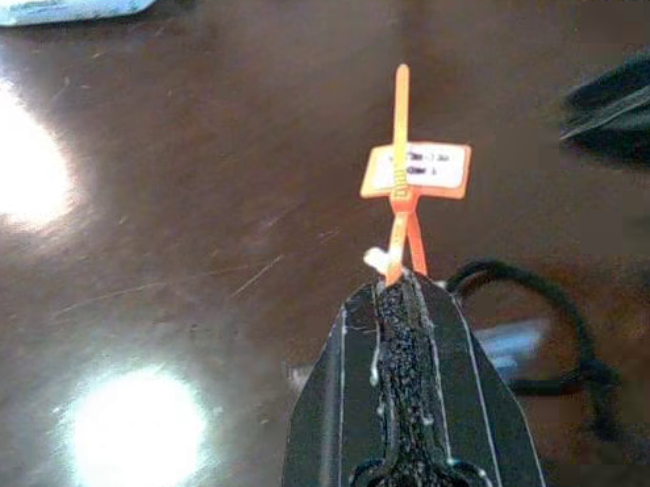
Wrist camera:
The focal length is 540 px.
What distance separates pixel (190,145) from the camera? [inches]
Roughly 13.0 inches.

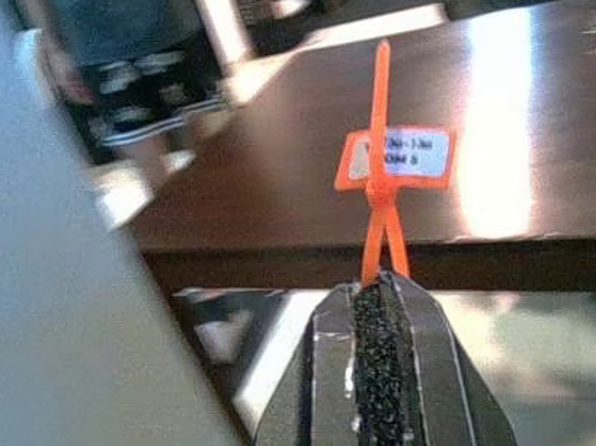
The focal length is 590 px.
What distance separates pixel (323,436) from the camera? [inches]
Roughly 2.8 inches.

